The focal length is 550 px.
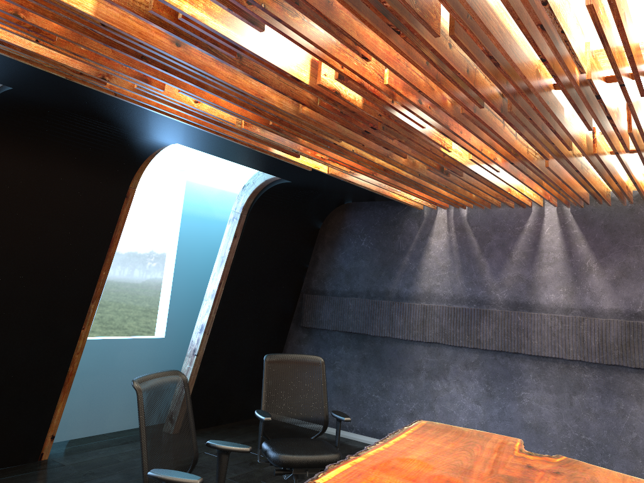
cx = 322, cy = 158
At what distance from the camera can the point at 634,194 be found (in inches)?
231

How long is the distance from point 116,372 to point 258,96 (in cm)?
475

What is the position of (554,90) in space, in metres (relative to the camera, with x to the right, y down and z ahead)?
(1.41, -0.42, 3.35)

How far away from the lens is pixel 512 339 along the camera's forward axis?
6.19m

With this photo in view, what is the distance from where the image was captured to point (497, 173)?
16.3 ft

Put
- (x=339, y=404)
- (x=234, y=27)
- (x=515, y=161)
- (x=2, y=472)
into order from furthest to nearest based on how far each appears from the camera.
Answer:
(x=339, y=404) > (x=2, y=472) > (x=515, y=161) > (x=234, y=27)

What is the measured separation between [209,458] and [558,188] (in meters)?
4.49

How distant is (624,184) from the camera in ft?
17.2

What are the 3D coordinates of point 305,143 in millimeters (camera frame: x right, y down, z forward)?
(-131, -123, 4492)

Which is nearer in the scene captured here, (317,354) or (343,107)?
(343,107)

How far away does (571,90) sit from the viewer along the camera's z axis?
9.96 ft

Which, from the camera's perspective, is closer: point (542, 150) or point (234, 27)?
point (234, 27)

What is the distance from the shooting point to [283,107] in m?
3.62

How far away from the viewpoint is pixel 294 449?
428 centimetres

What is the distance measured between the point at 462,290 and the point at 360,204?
6.16 feet

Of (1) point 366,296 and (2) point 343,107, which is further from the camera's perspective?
(1) point 366,296

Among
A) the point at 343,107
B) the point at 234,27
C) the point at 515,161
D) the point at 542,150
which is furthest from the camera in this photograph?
the point at 515,161

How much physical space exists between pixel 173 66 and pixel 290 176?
10.9 ft

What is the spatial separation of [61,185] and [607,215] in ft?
18.1

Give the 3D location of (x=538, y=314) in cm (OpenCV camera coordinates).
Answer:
(240, 172, 610)

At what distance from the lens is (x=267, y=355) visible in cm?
480

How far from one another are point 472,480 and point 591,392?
3279mm

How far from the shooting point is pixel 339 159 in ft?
16.1
